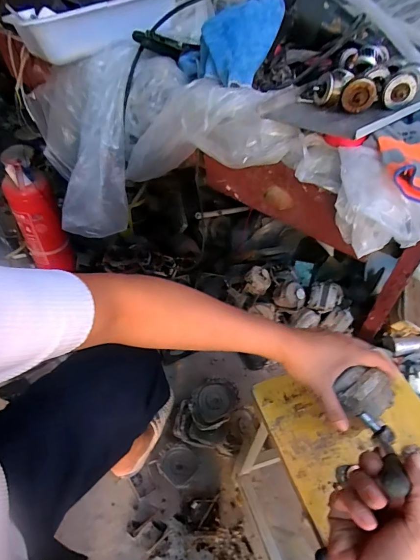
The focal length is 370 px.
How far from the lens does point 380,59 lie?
57.9cm

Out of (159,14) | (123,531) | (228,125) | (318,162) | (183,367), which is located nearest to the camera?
(318,162)

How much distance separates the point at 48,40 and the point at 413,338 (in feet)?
3.47

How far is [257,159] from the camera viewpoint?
1.852 feet

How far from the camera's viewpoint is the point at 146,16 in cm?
69.0

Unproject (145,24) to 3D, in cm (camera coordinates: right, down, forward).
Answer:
(-11.8, -45.4, 70.0)

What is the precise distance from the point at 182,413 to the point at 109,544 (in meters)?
0.31

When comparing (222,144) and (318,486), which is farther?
(222,144)

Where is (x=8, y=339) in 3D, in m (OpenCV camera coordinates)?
(-0.137, 0.042, 0.241)

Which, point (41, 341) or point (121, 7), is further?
point (121, 7)

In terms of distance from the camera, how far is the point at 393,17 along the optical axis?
2.235ft

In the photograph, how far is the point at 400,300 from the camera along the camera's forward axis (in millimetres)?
991

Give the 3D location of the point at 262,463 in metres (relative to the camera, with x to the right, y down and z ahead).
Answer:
(0.112, 0.396, 0.756)

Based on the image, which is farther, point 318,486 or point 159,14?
point 159,14

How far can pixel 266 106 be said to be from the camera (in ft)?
1.87

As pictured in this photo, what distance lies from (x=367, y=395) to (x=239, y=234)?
0.92 meters

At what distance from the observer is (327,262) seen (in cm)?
127.2

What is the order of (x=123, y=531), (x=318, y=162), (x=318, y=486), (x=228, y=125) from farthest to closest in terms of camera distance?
1. (x=123, y=531)
2. (x=228, y=125)
3. (x=318, y=162)
4. (x=318, y=486)

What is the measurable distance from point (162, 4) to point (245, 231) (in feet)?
2.34

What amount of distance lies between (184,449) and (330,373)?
0.56 m

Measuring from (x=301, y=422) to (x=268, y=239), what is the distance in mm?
863

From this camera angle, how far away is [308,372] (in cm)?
43.0

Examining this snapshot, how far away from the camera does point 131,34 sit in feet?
2.29
